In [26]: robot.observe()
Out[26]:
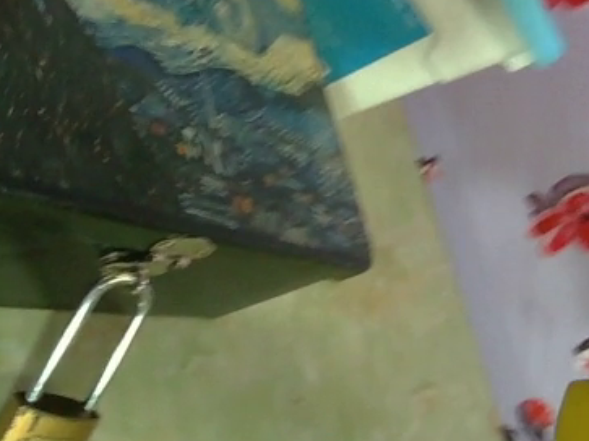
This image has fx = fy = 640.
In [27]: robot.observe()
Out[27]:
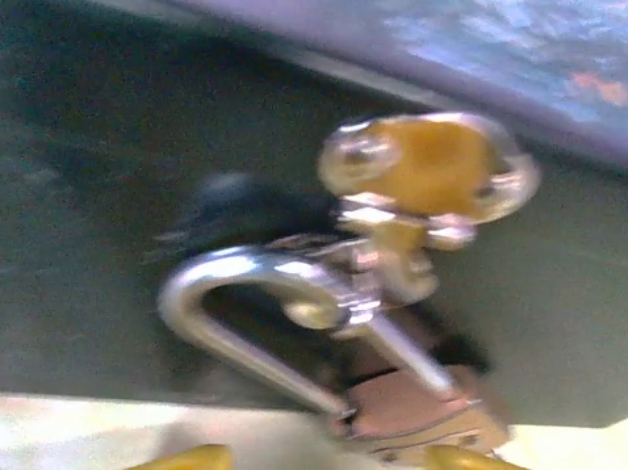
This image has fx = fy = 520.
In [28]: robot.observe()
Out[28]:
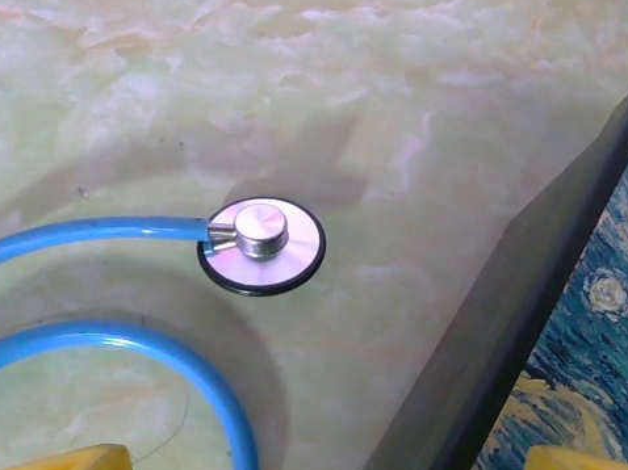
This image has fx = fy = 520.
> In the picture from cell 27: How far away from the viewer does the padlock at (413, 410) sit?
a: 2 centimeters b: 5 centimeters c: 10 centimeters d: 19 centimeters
c
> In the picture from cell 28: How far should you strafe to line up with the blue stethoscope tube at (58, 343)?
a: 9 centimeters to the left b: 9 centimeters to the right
a
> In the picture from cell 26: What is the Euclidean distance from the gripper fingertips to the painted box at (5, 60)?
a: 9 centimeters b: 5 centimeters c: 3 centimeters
a
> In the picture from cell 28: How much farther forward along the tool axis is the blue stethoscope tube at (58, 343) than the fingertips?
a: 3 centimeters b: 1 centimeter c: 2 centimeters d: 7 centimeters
d
